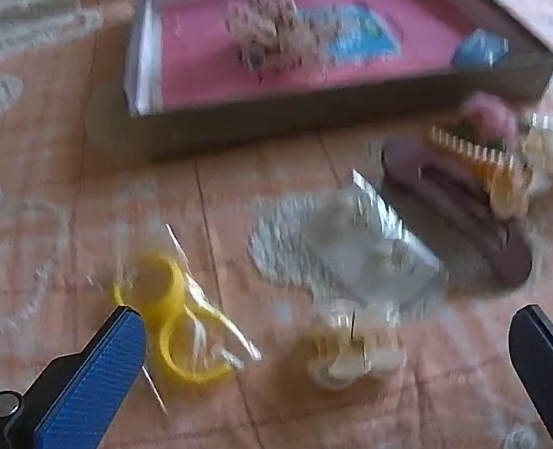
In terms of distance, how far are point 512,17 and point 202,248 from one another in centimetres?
30.5

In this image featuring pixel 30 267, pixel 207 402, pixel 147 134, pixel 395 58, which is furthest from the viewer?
pixel 395 58

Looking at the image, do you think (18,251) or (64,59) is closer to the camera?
(18,251)

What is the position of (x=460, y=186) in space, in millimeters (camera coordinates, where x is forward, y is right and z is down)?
(228, 100, -20)

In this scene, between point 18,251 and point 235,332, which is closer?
point 235,332

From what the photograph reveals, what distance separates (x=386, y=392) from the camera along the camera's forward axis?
18.7cm

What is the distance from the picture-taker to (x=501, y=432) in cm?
17.6

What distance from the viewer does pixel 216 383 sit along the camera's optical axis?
19.3 centimetres

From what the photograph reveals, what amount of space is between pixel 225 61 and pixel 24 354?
9.88 inches

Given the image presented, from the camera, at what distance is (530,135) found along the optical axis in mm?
253

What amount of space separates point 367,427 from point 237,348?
0.225 feet

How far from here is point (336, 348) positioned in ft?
0.596

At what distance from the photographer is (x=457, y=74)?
258 millimetres

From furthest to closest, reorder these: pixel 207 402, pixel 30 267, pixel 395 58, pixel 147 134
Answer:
pixel 395 58 > pixel 147 134 > pixel 30 267 > pixel 207 402

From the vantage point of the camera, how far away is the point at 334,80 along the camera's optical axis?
1.010ft

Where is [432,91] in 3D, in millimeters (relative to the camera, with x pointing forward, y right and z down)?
(265, 99, -85)

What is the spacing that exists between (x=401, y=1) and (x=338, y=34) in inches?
4.93

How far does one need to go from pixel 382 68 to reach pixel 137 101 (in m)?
0.180

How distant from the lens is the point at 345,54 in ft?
1.075

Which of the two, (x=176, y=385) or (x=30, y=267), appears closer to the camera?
(x=176, y=385)

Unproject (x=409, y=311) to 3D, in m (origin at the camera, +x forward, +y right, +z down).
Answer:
(0.210, 0.064, 0.043)

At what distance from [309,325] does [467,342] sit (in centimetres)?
7.7

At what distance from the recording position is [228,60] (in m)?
0.331
